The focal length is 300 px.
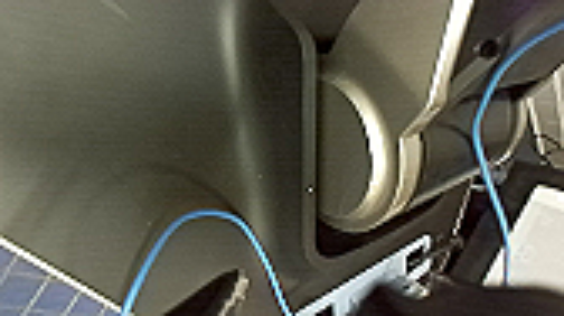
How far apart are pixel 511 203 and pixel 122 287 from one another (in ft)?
3.830

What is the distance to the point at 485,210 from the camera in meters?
1.056

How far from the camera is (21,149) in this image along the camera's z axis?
0.494 feet

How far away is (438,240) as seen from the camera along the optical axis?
0.394 m

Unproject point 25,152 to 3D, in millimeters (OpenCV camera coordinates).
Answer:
(-128, -7, 152)

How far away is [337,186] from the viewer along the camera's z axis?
20.5cm

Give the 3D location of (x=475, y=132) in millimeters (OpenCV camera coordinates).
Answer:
(125, -21, 190)

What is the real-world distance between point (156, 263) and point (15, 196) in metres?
0.084

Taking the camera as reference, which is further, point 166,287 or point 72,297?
point 72,297

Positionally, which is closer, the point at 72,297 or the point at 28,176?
the point at 28,176

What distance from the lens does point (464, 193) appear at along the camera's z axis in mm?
412

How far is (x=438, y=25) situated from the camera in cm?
14.3

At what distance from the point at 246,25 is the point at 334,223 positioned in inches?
5.90

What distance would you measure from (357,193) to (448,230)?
29.2 centimetres

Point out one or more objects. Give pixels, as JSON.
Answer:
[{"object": "blue cable", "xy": [478, 129]}]

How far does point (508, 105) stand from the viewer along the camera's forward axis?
229 millimetres

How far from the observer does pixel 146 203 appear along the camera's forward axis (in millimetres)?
188
